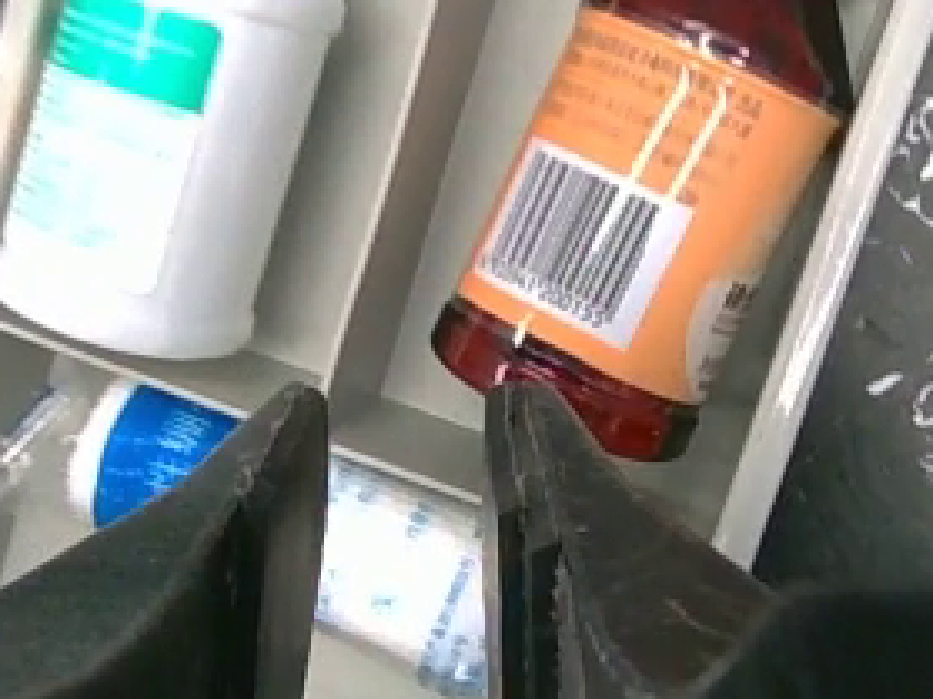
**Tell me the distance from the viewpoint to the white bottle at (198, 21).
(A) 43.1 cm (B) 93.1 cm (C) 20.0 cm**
C

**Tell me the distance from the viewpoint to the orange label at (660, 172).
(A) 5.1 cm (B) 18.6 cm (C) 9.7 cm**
B

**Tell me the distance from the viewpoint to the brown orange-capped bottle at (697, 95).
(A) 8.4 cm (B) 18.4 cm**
B

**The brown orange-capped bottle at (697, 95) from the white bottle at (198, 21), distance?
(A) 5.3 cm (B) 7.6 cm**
B

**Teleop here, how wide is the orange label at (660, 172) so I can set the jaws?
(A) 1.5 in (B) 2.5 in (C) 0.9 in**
A

